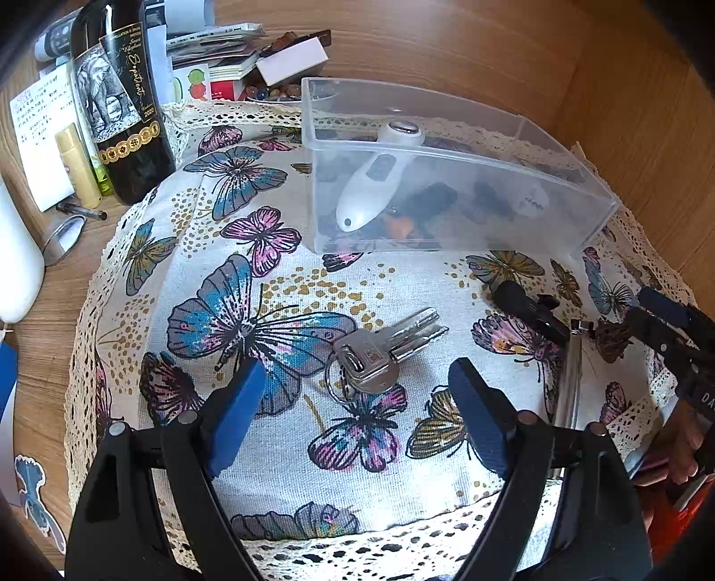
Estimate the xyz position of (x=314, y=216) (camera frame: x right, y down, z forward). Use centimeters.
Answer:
(-2.2, -3.7, 13.7)

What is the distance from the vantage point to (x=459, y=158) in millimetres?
112

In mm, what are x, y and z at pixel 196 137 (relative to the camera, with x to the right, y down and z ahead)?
(-161, -151, 211)

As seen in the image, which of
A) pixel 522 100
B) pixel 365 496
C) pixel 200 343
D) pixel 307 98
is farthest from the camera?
pixel 522 100

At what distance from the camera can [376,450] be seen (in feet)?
0.335

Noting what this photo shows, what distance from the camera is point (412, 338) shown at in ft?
0.449

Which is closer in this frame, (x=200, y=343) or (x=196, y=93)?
(x=200, y=343)

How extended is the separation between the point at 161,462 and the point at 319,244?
0.133 meters

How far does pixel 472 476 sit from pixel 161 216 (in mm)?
254

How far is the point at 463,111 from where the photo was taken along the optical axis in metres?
0.236

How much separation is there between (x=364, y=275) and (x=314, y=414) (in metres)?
0.080

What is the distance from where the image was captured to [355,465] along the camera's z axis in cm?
9.8

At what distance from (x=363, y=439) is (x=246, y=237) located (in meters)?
0.132

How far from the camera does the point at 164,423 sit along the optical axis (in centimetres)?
8.6

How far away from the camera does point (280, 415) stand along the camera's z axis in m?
0.106

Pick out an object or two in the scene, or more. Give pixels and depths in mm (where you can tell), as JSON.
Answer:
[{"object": "clear plastic box", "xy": [447, 179]}, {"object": "butterfly cloth", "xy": [250, 277], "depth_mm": 144}, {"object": "yellow tube", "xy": [78, 166]}, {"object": "wine bottle", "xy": [121, 98]}, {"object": "metal strip", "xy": [567, 380], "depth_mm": 120}, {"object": "small mirror", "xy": [63, 233]}]

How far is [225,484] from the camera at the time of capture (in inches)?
3.24

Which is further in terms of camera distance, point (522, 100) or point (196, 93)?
point (522, 100)
